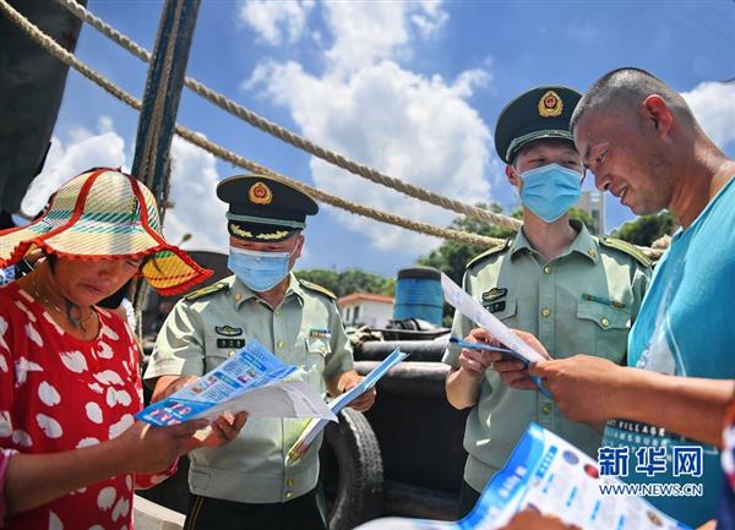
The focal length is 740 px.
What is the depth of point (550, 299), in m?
1.557
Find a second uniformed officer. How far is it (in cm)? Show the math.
Pixel: (539, 289)
Edge pixels: (469, 509), (572, 91)
Span in pixels = √((572 - 469)² + (509 - 91)²) = 431 px
Actual span ≈ 91.7 cm
Distance = focal length · actual span / span in pixels = 740 · 91.7 / 431 = 157.4 cm
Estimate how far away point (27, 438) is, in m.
1.232
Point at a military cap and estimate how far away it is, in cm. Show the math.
Pixel: (263, 207)
Edge pixels: (217, 196), (312, 214)
Span in pixels = √((312 - 217)² + (214 - 196)²) = 97 px
Actual span ≈ 24.5 cm
Distance = focal length · actual span / span in pixels = 740 · 24.5 / 97 = 186.9 cm
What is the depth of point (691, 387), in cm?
101.1
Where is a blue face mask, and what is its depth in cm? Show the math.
Pixel: (259, 267)
Edge pixels: (227, 262), (288, 271)
Span in pixels = √((288 - 227)² + (271 - 262)²) = 62 px
Actual span ≈ 14.8 cm
Distance = focal length · actual span / span in pixels = 740 · 14.8 / 62 = 176.6 cm
